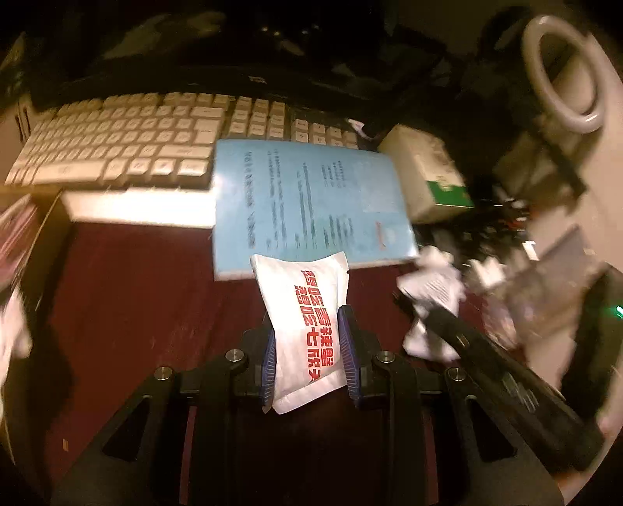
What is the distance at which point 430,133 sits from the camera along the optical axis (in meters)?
0.229

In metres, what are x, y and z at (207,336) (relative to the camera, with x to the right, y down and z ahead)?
(-0.058, 0.046, 0.124)

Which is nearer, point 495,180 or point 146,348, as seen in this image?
point 146,348

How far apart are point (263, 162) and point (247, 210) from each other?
0.044 m

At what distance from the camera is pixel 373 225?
0.190m

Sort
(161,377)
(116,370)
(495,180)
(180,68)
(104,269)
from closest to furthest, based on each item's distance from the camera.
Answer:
1. (161,377)
2. (116,370)
3. (104,269)
4. (180,68)
5. (495,180)

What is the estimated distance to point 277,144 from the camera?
184 mm

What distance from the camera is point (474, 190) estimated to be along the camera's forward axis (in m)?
0.218

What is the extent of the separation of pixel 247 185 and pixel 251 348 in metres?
0.117

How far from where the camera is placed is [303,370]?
0.097 meters

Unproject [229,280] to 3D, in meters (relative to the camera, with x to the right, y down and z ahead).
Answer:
(-0.050, 0.016, 0.147)

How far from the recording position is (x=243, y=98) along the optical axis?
202mm

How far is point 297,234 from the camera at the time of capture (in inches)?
6.43

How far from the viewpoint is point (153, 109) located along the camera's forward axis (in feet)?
0.539

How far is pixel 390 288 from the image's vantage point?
0.605ft

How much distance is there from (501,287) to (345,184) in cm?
20.9

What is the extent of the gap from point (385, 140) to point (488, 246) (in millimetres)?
163

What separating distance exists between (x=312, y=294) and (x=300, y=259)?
0.170ft

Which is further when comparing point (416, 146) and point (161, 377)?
point (416, 146)

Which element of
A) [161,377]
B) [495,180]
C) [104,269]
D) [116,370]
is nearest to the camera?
[161,377]

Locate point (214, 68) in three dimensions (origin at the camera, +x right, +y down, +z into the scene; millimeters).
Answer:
(-93, -185, 170)

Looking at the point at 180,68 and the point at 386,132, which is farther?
the point at 386,132

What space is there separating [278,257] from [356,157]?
4.81 inches
